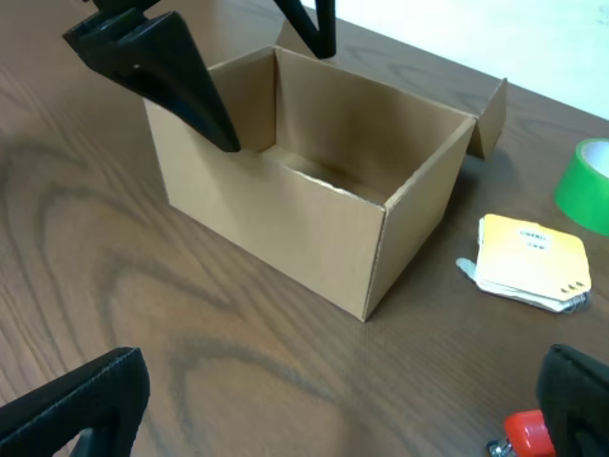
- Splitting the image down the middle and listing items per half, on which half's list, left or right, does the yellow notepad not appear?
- Left
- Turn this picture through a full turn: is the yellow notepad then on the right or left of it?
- Right
